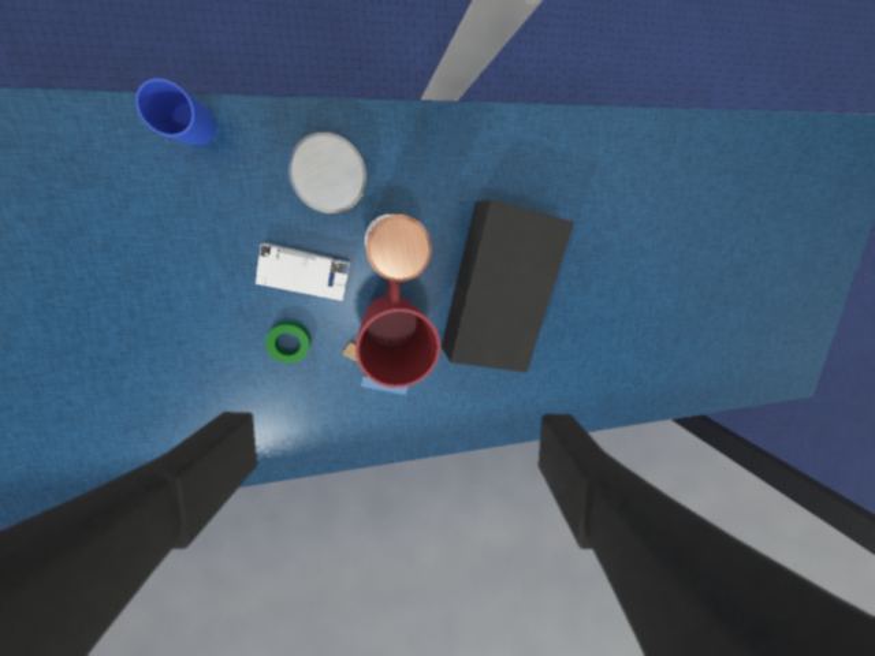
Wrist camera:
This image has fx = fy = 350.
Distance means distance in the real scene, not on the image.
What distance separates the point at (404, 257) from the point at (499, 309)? about 16.3 cm
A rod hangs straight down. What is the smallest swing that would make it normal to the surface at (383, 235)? about 1°
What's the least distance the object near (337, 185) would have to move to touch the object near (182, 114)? about 8.3 cm
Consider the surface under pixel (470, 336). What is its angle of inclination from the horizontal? about 0°
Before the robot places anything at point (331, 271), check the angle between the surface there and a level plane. about 0°
